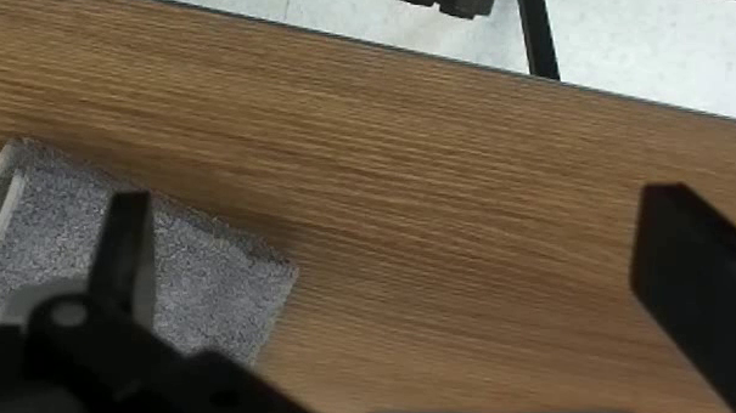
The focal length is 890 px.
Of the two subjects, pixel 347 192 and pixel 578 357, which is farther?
pixel 578 357

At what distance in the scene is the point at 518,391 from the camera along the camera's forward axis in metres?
0.56

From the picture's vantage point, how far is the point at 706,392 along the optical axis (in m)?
0.57

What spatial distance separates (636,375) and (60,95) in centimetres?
37.0

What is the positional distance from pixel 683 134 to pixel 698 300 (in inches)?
15.23

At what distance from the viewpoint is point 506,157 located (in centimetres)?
50.5

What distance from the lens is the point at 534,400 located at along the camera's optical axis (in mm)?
560

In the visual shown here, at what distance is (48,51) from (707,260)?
1.272 feet

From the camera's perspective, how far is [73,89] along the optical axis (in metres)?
0.46

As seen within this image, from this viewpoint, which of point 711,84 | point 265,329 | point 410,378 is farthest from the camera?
point 711,84

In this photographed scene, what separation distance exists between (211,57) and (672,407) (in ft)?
1.12

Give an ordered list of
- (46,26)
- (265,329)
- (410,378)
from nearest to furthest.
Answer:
1. (46,26)
2. (265,329)
3. (410,378)

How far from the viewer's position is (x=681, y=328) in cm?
15.7

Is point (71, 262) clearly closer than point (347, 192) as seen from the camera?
Yes

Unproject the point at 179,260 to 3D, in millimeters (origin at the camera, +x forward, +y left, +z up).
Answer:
(464, 99, -29)

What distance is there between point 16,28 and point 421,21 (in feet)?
2.61

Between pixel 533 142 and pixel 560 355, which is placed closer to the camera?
pixel 533 142

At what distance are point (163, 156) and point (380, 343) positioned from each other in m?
0.17

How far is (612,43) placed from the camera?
1.20 meters

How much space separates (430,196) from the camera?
0.51 m

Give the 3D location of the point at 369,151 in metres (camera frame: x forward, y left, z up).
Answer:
(0.494, 0.000, 0.031)

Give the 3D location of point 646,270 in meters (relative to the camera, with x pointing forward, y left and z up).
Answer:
(0.168, -0.049, -0.011)

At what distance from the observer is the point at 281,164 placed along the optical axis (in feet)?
1.61
